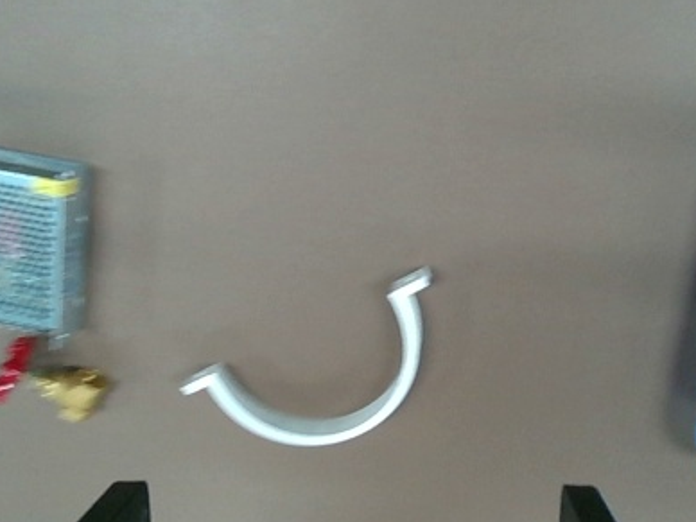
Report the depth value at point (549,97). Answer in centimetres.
approximately 45.0 cm
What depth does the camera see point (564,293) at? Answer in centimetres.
approximately 48.8 cm
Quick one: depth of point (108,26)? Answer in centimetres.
approximately 47.5 cm
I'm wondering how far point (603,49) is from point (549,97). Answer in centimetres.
approximately 4.5 cm
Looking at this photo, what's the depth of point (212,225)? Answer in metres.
approximately 0.507 m
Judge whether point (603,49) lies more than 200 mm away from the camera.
yes
